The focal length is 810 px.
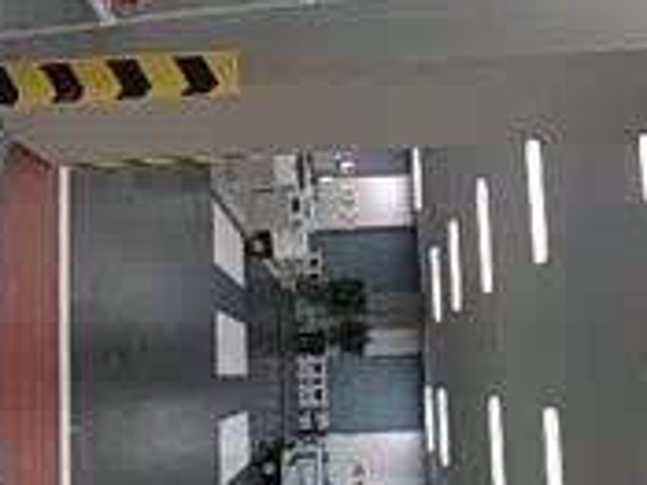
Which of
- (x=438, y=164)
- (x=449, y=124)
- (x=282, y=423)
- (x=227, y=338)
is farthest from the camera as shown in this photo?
(x=282, y=423)

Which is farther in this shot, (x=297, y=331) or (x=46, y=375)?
(x=297, y=331)

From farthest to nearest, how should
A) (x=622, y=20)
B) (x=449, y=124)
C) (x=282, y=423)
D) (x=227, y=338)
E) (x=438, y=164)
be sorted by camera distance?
(x=282, y=423)
(x=438, y=164)
(x=227, y=338)
(x=449, y=124)
(x=622, y=20)

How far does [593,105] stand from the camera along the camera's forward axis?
8.558ft

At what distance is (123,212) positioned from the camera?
4040 mm

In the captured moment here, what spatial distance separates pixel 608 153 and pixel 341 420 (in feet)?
18.970

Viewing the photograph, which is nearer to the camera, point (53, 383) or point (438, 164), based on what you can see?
point (53, 383)

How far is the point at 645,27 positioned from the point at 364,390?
8038 millimetres

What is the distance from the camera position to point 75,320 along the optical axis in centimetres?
322.7

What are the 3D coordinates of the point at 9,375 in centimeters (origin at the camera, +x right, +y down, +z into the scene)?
(-103.2, 43.8, 257.3)

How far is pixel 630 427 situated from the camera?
15.323 ft

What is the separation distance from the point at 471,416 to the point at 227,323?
3222 millimetres

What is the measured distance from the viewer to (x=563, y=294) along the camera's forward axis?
19.715ft

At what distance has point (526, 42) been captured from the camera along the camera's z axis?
7.282 ft

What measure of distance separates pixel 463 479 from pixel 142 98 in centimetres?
738.4

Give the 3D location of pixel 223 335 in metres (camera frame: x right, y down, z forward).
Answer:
(-0.867, 0.805, 6.880)

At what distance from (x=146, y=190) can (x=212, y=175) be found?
86.70 inches

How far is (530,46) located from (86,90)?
123.5cm

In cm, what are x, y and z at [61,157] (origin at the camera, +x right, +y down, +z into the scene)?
(-95.0, -30.4, 288.9)

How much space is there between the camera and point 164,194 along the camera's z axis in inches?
194.43

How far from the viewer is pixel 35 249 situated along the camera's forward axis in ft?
9.428

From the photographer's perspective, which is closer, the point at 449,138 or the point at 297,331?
the point at 449,138

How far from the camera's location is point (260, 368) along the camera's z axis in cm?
907.6
